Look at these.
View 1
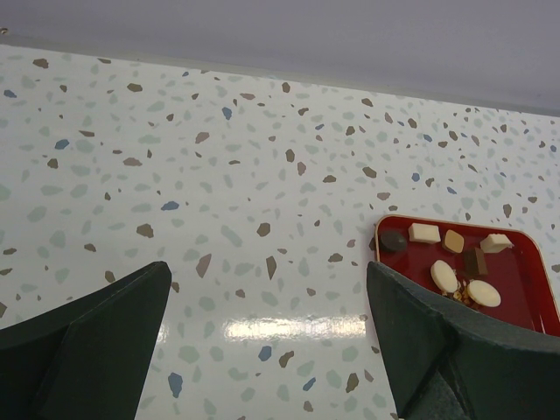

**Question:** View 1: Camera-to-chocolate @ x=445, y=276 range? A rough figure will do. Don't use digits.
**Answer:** four hundred five millimetres

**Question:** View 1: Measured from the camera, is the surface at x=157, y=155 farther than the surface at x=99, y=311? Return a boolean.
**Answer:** true

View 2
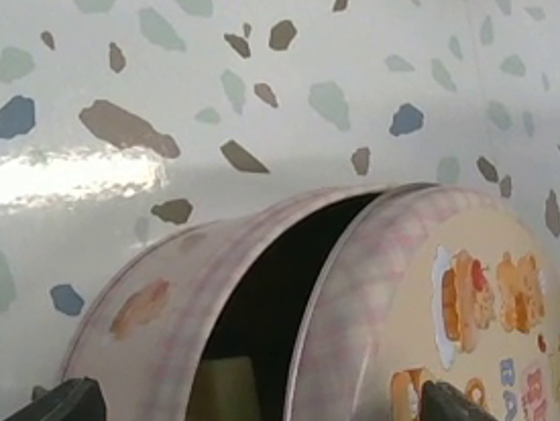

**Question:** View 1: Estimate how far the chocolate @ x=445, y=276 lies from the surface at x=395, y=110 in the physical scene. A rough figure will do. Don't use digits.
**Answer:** two hundred sixty-seven millimetres

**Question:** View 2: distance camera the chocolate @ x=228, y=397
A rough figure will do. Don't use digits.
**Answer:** one hundred ninety-five millimetres

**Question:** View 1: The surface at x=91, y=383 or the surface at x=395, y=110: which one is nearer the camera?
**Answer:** the surface at x=91, y=383

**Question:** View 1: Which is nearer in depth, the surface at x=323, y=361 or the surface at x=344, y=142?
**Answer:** the surface at x=323, y=361

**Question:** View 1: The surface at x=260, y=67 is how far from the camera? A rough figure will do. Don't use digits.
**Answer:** five hundred eleven millimetres

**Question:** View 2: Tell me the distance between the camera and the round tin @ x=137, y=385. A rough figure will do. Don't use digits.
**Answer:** one hundred sixty-nine millimetres

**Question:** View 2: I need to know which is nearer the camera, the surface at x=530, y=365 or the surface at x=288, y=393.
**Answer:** the surface at x=288, y=393

